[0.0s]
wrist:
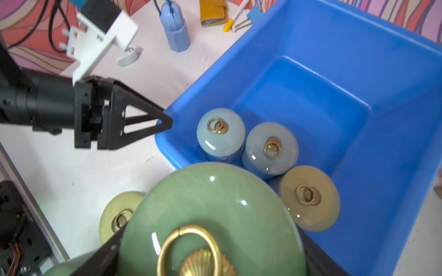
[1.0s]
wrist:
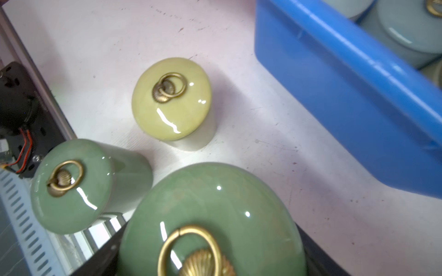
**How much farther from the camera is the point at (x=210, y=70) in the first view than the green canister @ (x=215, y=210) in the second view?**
20.3 centimetres

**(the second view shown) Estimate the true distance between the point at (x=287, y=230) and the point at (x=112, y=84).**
30.3 centimetres

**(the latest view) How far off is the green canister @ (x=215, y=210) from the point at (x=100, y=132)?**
25.8 centimetres

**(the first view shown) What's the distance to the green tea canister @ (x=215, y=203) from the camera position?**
6.0 centimetres

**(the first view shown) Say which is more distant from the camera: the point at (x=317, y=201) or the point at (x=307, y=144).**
The point at (x=307, y=144)

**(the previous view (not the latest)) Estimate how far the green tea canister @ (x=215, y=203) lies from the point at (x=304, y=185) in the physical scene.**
19.8 centimetres

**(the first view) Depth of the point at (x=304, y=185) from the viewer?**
21.1 centimetres

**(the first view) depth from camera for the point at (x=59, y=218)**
31.3 centimetres

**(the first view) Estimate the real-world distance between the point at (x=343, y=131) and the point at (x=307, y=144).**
8.5 centimetres

